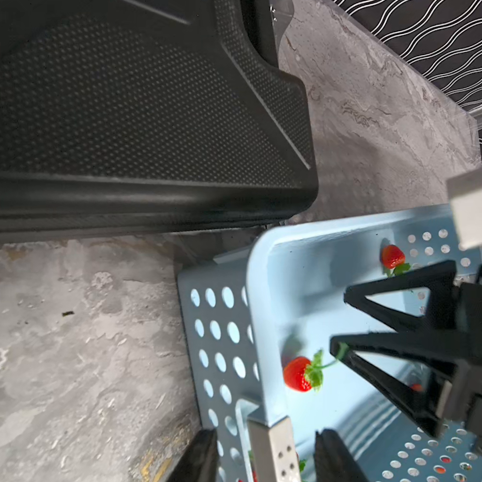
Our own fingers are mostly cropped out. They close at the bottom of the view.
<question>How far forward along the tool axis does the strawberry at 389,256 sit relative to the gripper's fingertips? Use metres. Roughly is fine.</question>
<answer>Roughly 0.24 metres</answer>
<question>How far forward along the tool axis does the black case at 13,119 sit relative to the gripper's fingertips? Use metres. Roughly is fine.</question>
<answer>Roughly 0.03 metres</answer>
<question>Which way to the black case from the tool tip, left or right?</question>
<answer>Left</answer>
<question>can u tell if the strawberry at 389,256 is left or right of gripper</question>
<answer>Right</answer>
